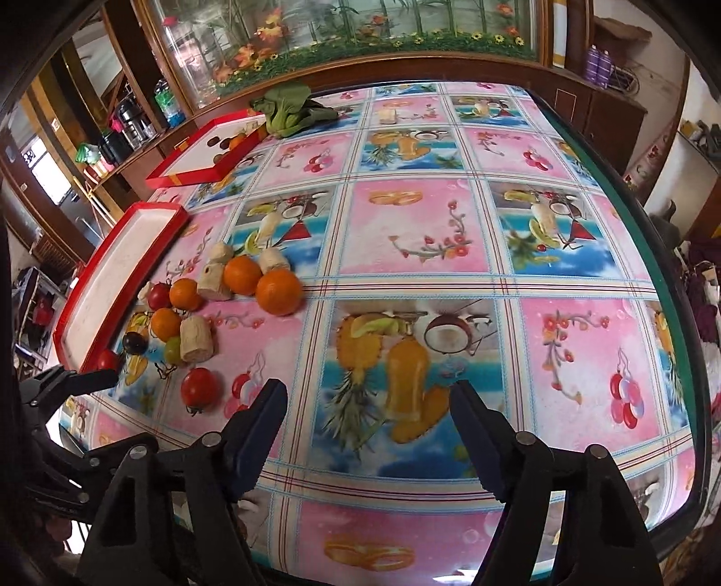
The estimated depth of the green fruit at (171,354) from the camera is 197 mm.
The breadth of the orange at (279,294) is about 35 mm.
